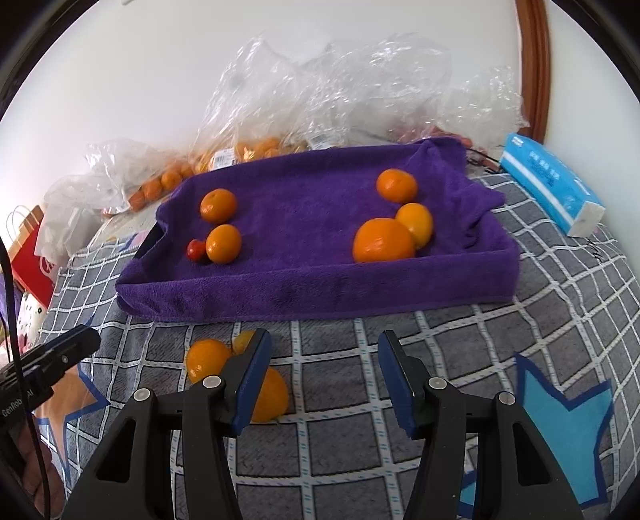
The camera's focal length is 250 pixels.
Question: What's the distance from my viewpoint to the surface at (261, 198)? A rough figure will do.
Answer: 28 centimetres.

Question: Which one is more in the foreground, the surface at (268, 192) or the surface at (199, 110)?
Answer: The surface at (268, 192).

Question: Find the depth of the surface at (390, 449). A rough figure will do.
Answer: 10 centimetres.

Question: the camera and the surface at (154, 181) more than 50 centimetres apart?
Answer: No.

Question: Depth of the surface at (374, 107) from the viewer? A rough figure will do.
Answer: 27 centimetres.

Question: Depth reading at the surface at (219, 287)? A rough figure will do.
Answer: 15 centimetres.

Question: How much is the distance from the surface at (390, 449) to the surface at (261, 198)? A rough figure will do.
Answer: 27 centimetres.

